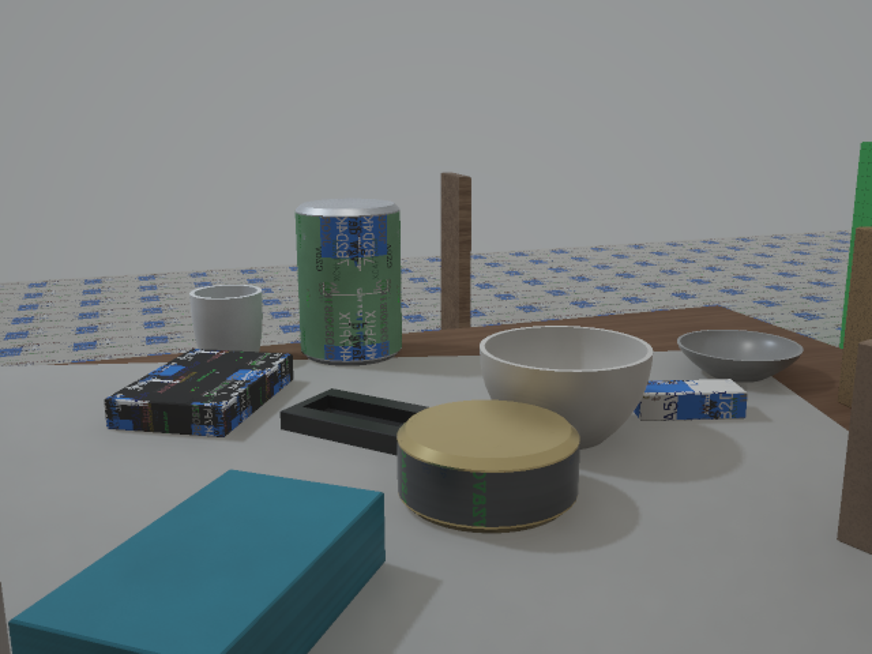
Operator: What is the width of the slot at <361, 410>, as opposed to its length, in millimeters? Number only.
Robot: 24
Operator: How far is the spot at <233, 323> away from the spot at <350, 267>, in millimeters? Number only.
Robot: 91
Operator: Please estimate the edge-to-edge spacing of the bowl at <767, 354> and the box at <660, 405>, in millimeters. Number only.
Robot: 28
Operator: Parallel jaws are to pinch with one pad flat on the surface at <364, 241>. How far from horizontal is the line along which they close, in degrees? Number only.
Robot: 0
